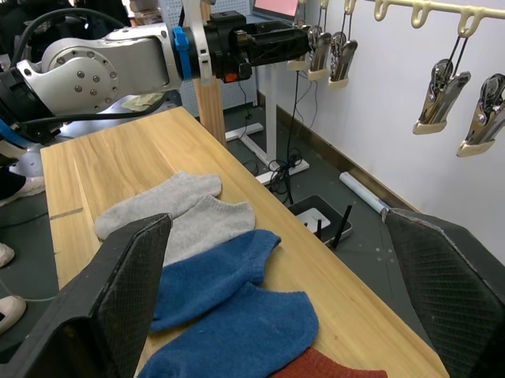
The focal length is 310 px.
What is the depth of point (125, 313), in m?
0.07
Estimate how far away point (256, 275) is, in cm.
34.2
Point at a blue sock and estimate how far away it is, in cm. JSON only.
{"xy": [195, 283], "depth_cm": 33.7}
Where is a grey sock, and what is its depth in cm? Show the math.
Position in the image: (177, 194)
Edge pixels: (97, 235), (216, 175)
Size in pixels = sqrt((216 - 97)^2 + (235 - 175)^2) = 133 px
Physical size: about 19.6 cm
Distance from the camera = focal length * physical size / size in pixels = 310 * 19.6 / 133 = 45.7 cm
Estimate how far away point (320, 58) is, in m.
0.32
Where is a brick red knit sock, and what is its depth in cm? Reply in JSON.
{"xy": [312, 364], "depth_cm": 27.7}
